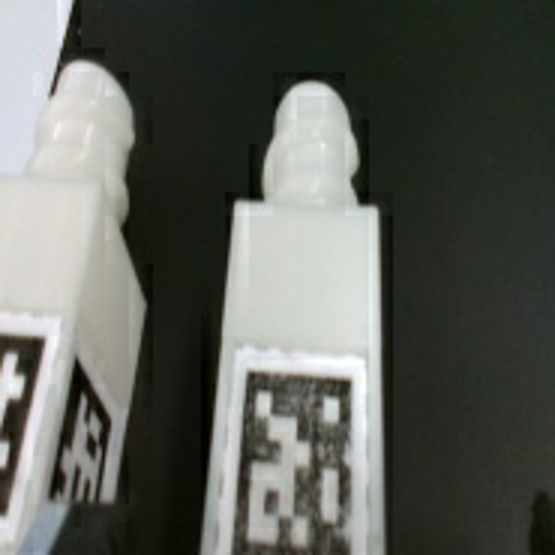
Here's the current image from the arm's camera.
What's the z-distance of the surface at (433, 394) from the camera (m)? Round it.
0.12
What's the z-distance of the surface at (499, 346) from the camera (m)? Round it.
0.12
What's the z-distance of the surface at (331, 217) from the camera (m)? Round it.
0.10
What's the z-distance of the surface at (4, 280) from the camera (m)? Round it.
0.10
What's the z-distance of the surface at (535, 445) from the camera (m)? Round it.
0.11
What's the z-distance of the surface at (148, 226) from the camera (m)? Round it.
0.14
